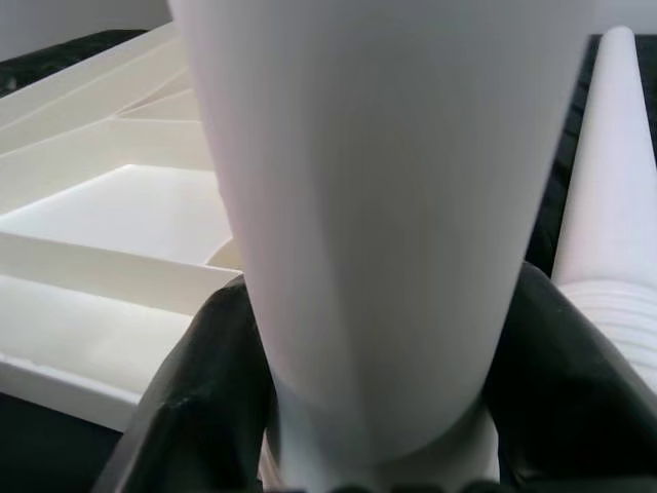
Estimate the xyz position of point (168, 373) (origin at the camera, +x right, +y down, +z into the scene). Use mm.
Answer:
(-23, 19, 60)

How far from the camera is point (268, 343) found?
0.060 m

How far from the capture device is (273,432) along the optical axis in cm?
6.7

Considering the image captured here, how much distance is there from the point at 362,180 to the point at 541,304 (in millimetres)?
35

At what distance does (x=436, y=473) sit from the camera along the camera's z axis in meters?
0.063

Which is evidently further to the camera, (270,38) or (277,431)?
(277,431)

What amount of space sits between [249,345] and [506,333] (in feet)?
0.125

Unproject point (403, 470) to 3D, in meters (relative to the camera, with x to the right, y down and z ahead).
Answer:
(0.012, 0.035, 0.063)

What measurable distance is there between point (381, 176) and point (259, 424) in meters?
0.040

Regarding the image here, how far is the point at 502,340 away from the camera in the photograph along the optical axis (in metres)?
0.061

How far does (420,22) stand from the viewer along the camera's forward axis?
4.3cm

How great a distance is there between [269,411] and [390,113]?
4.7cm

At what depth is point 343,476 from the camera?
6.5 centimetres

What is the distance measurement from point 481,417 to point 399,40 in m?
0.055

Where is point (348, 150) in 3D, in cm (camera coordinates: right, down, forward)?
(0.3, -1.2, 5.2)

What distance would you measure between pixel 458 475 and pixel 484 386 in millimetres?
15

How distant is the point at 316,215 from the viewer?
2.24 inches

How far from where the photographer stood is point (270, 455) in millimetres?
70

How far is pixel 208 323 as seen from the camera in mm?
66

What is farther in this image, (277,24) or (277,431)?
(277,431)
